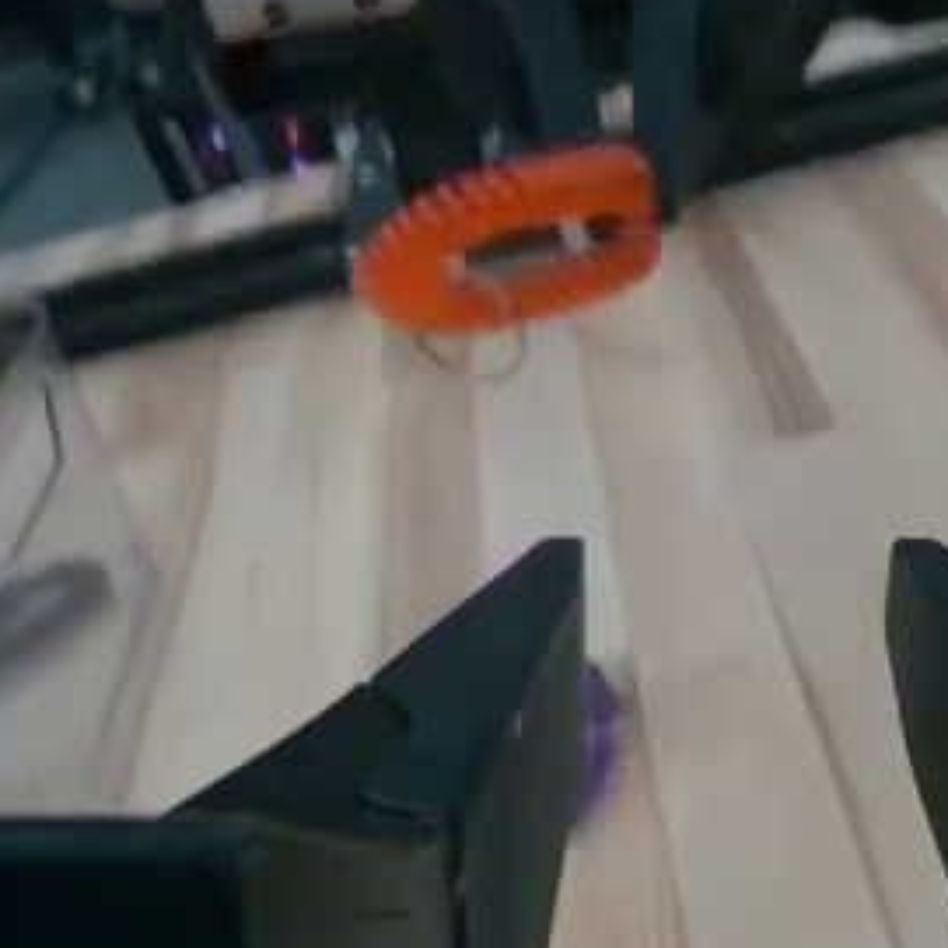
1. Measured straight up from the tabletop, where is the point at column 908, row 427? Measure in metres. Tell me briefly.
Its height is 0.000 m.
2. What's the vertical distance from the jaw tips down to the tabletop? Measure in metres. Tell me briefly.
I'd estimate 0.177 m.
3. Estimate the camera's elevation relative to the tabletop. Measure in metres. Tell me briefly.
The camera is at 0.257 m.
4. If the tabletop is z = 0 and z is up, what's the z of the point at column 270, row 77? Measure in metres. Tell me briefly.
Its height is 0.190 m.
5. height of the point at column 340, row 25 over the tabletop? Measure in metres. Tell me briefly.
Its height is 0.198 m.
